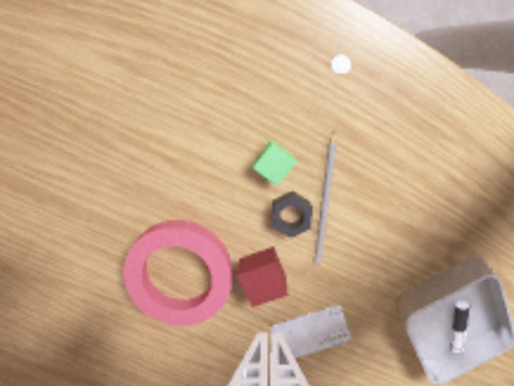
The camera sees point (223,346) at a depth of 51 cm.
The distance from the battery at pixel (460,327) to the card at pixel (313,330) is 18 cm.
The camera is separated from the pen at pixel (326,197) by 44 cm.
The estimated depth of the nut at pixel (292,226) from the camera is 45 cm.
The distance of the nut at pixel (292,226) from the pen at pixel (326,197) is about 4 cm.
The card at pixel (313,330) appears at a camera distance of 50 cm.
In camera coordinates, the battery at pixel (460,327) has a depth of 47 cm.
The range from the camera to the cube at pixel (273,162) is 41 cm.
